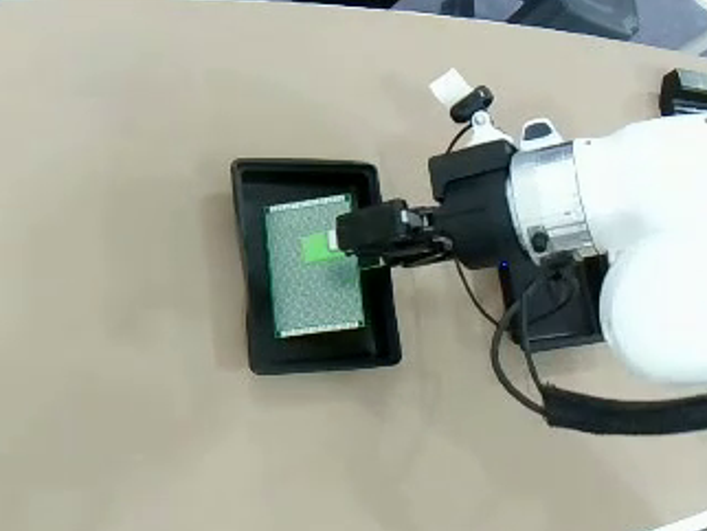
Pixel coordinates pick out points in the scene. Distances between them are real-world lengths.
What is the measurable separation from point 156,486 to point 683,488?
1.935 ft

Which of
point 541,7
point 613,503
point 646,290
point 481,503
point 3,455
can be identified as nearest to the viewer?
point 646,290

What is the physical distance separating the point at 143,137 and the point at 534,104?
44.4 cm

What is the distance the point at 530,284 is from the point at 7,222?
0.492 meters

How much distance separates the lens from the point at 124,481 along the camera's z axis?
597 millimetres

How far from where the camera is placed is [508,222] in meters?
0.565

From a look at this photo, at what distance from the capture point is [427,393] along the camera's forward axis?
0.727 metres

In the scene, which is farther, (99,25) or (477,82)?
(477,82)

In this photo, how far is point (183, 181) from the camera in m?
0.685

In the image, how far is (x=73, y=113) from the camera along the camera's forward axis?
0.659 meters

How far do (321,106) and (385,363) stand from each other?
0.851 ft

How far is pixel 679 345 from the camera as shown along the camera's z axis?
450 millimetres

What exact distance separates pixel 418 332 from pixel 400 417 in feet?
0.275

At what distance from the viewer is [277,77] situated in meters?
0.752

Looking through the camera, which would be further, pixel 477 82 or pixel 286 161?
pixel 477 82

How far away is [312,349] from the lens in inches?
27.22

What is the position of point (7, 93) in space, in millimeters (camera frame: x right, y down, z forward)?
(-299, -158, 640)

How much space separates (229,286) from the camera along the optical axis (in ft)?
2.219

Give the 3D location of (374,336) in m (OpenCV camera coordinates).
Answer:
(0.019, 0.064, 0.715)

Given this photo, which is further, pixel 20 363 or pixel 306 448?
pixel 306 448

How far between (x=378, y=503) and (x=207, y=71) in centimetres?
42.8

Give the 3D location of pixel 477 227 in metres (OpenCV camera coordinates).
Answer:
(0.091, -0.029, 0.577)

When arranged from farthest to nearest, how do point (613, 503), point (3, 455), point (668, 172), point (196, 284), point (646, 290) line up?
point (613, 503) > point (196, 284) > point (3, 455) > point (668, 172) > point (646, 290)
